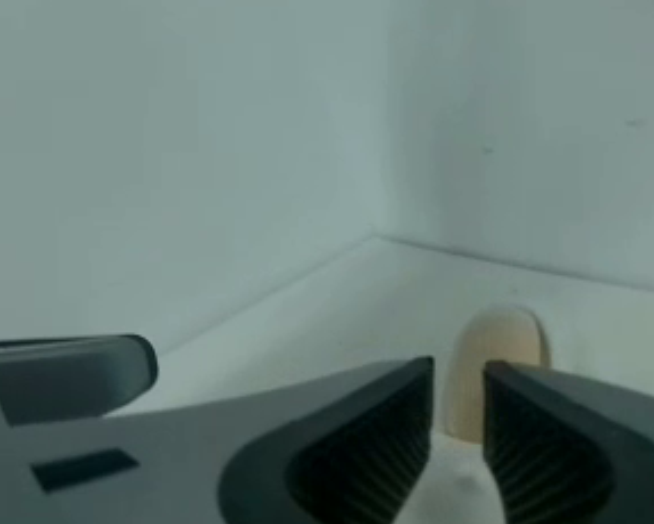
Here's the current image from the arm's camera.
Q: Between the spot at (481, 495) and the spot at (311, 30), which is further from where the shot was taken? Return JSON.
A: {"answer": "spot at (311, 30)"}
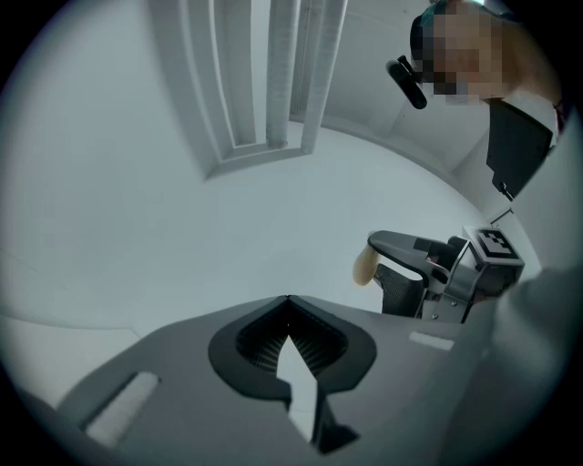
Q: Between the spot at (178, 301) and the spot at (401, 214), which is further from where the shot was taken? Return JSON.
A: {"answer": "spot at (401, 214)"}
